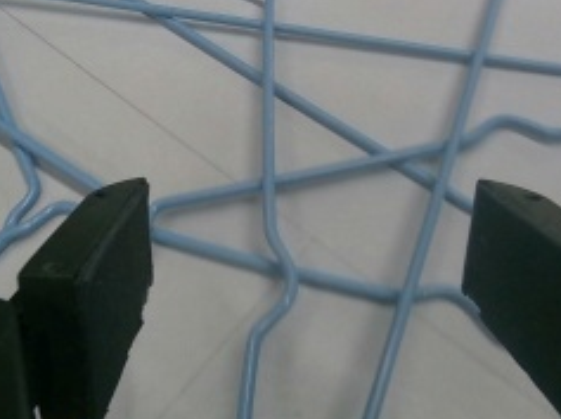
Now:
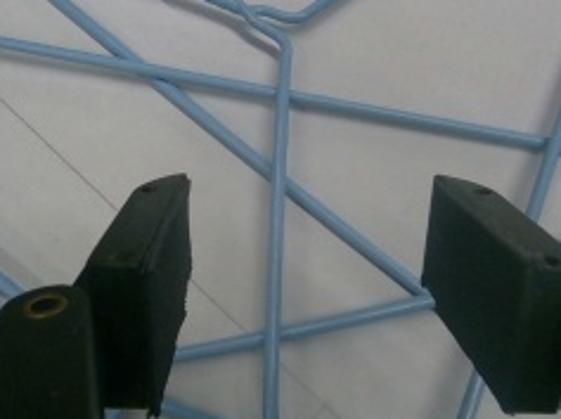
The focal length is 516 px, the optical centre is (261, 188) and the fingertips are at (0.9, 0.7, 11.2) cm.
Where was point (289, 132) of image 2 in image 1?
[275, 52]
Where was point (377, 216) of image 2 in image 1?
[348, 105]
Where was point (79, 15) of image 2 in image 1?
out of view
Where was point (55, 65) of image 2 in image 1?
[83, 11]
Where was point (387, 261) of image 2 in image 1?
[355, 135]
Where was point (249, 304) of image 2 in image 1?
[245, 168]
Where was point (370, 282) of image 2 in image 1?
[343, 151]
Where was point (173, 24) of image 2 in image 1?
out of view
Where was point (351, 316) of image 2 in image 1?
[328, 168]
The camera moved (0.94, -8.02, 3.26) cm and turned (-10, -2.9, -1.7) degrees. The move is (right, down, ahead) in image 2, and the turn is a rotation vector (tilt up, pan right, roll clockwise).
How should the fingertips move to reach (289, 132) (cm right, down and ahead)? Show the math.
Match in image 1: (275, 52)
Lens distortion: small
Corrected for the turn = (275, 52) rotated by (10, 2.9, 1.7) degrees = (309, -50)
Parallax in y = -50 - 132 = -182 px
Pixels from centre = -50 - 188 = -238 px
Depth = (focal length * move down - pixels from centre * move ahead) / parallax = (516 * (-8.02) - (-238) * 3.26) / (-182) = (-4138.32 - (-775.88)) / (-182) = -3362.44 / (-182) = 18.5 cm
Right of the camera = (x - centre x) * depth / focal length = (289 - 261) * 18.5 / 516 = 1.0 cm
Down from the camera = (y - centre y) * depth / focal length = (132 - 188) * 18.5 / 516 = -2.0 cm
From the fingertips = (right, down, depth) - fingertips = (1.0, -2.0, 18.5) - (0.9, 0.7, 11.2) = (0.1, -2.7, 7.3) cm
Between the fingers? no
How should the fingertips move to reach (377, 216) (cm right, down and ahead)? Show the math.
Match in image 1: (348, 105)
Lens distortion: small
Corrected for the turn = (348, 105) rotated by (10, 2.9, 1.7) degrees = (384, 11)
Parallax in y = 11 - 216 = -205 px
Pixels from centre = 11 - 188 = -177 px
Depth = (focal length * move down - pixels from centre * move ahead) / parallax = (516 * (-8.02) - (-177) * 3.26) / (-205) = (-4138.32 - (-577.02)) / (-205) = -3561.3 / (-205) = 17.4 cm
Right of the camera = (x - centre x) * depth / focal length = (377 - 261) * 17.4 / 516 = 3.9 cm
Down from the camera = (y - centre y) * depth / focal length = (216 - 188) * 17.4 / 516 = 0.9 cm
From the fingertips = (right, down, depth) - fingertips = (3.9, 0.9, 17.4) - (0.9, 0.7, 11.2) = (3.0, 0.2, 6.2) cm
Between the fingers? no
